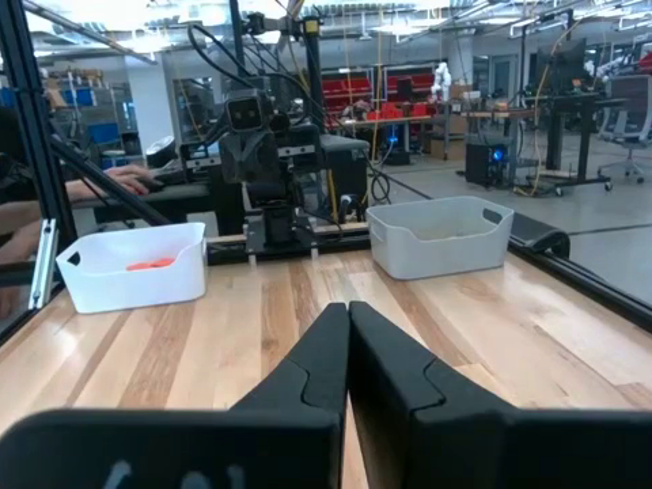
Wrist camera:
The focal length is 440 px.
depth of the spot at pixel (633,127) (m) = 4.55
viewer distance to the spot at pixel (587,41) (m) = 4.27
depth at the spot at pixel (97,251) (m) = 0.68
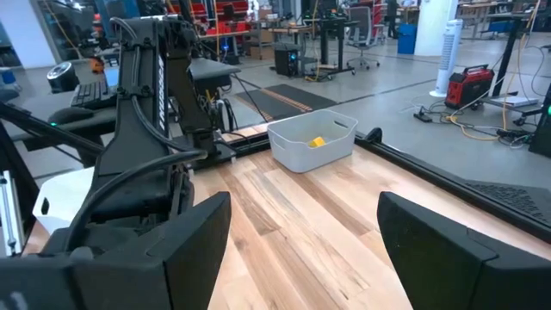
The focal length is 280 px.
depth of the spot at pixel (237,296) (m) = 0.37
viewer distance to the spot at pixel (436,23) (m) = 4.78
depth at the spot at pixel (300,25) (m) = 4.61
